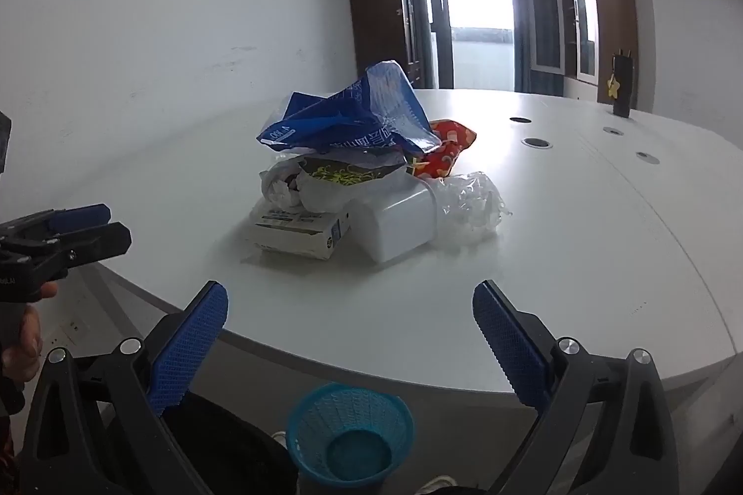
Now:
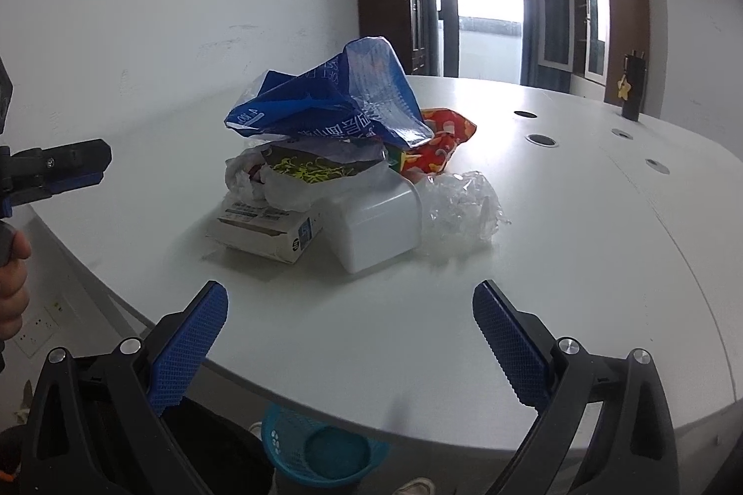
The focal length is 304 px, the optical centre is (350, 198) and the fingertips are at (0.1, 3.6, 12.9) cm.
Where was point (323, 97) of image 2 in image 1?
[351, 114]
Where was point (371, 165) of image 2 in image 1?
[394, 169]
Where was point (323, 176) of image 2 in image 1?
[356, 179]
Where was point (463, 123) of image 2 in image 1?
[464, 132]
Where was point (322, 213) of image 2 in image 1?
[351, 213]
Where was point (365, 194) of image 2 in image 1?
[388, 195]
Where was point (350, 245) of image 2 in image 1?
[378, 239]
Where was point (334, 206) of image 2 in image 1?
[363, 205]
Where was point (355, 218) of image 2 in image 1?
[382, 215]
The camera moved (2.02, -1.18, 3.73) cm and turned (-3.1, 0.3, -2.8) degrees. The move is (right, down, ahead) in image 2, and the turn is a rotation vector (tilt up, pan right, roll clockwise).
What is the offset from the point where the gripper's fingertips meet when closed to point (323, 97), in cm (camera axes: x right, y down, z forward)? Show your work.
Match in image 1: (351, 114)
Lens distortion: small
Without the rotation = (351, 114) rotated by (3.1, -0.3, 2.8) degrees = (354, 96)
Shift in x = 354 − 323 = 31 px
Pixels from centre = 354 − 350 = 4 px
Depth = (focal length × move right − pixels from centre × move ahead) ÷ shift = (304 × 2.02 − 4 × 3.73) ÷ 31 = (614.08 − 14.92) ÷ 31 = 599.16 ÷ 31 = 19.3 cm
Right of the camera ≈ -1.8 cm
Down from the camera ≈ -6.7 cm
Offset = (right, down, depth) − fingertips = (-1.8, -6.7, 19.3) − (0.1, 3.6, 12.9) = (-1.9, -10.3, 6.4) cm
Is that point where the fingertips would close? no
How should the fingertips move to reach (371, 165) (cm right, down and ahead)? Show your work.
Match in image 1: (394, 169)
Lens distortion: too large to triangulate
Depth by eye ≈ 20.0 cm
Right of the camera = (x − centre x) × depth ÷ focal length = (371 − 350) × 20.0 ÷ 304 = 1.4 cm
Down from the camera = (y − centre y) × depth ÷ focal length = (165 − 198) × 20.0 ÷ 304 = -2.2 cm
Offset = (right, down, depth) − fingertips = (1.4, -2.2, 20.0) − (0.1, 3.6, 12.9) = (1.3, -5.8, 7.1) cm
Is that point where the fingertips would close? no
